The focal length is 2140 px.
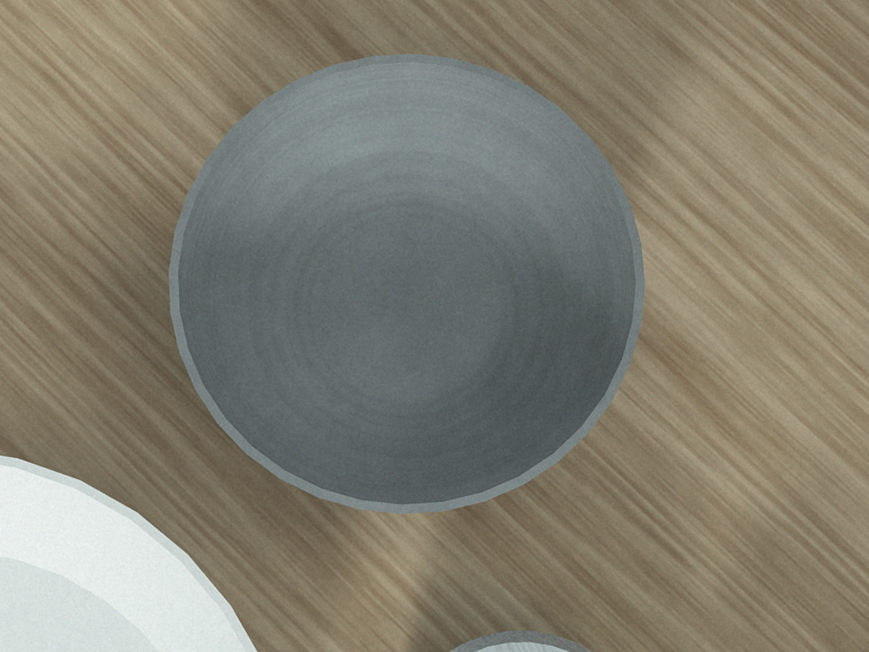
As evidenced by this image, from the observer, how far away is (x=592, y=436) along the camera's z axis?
0.72m

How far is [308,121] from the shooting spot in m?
0.72

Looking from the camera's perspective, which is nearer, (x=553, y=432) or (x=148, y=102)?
(x=553, y=432)

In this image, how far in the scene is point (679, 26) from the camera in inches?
29.92

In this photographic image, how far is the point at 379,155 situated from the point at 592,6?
0.320ft

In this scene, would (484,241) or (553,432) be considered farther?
(484,241)

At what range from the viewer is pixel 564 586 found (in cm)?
71.1

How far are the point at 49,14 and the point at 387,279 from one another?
15.5 centimetres

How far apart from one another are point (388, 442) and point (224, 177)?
0.10 metres

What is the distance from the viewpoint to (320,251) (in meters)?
0.73

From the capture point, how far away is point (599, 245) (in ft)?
2.33

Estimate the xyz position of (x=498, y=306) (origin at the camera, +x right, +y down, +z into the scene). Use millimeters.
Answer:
(22, -7, 730)

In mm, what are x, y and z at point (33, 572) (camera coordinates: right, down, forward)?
(-132, 81, 706)

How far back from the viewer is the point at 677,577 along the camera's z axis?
71.3 centimetres

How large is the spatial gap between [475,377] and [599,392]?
5.5 cm

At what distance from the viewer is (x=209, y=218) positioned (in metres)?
0.70

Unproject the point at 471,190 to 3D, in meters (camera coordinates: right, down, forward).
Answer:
(0.013, -0.046, 0.735)

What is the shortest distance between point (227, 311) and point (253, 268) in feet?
0.07

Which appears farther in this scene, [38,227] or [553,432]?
[38,227]

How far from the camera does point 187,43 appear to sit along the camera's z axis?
755 millimetres

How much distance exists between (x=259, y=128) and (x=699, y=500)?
0.631 ft
